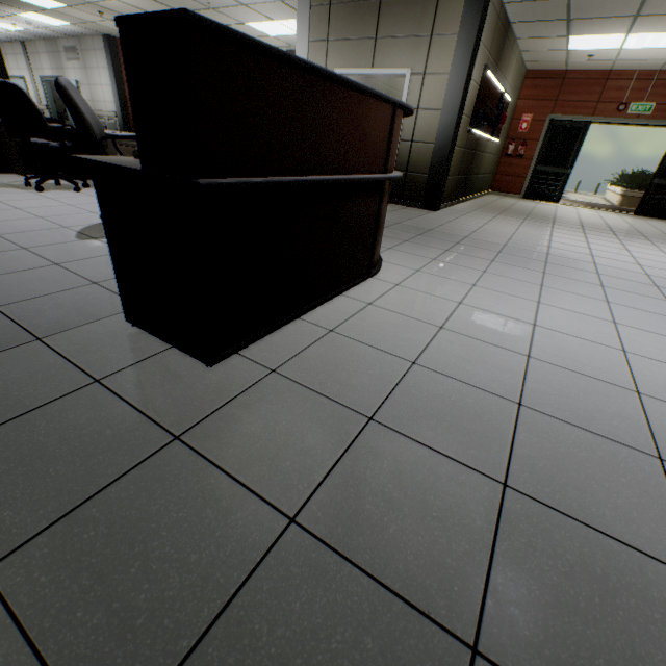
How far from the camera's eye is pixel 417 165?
6.23 metres

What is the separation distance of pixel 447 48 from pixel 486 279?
15.5ft

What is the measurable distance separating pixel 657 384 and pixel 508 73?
9.05 m

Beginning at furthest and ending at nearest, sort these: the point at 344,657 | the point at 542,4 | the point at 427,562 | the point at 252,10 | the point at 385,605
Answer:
1. the point at 252,10
2. the point at 542,4
3. the point at 427,562
4. the point at 385,605
5. the point at 344,657

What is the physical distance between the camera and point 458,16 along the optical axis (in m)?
5.13

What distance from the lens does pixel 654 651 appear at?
0.75 metres

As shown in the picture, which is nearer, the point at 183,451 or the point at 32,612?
the point at 32,612

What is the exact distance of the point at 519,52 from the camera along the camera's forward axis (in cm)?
805

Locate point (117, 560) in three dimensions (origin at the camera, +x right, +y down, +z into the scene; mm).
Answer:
(-525, 553, 810)

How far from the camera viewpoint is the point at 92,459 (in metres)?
1.04

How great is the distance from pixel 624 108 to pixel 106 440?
13.0m

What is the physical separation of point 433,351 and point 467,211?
6041 mm

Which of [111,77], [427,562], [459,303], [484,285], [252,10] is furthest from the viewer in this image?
[111,77]

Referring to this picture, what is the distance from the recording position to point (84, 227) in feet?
10.6

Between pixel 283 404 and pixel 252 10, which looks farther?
pixel 252 10

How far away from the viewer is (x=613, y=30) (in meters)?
6.27

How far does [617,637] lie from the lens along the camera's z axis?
77cm

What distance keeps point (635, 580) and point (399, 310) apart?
5.32 feet

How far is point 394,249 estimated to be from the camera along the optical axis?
364cm

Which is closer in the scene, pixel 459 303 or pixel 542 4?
pixel 459 303

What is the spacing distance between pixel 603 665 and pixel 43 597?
1.24m

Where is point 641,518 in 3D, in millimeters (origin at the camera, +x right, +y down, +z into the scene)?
(971, 585, 1048)

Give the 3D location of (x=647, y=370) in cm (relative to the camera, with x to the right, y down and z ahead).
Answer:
(176, 21, 186)
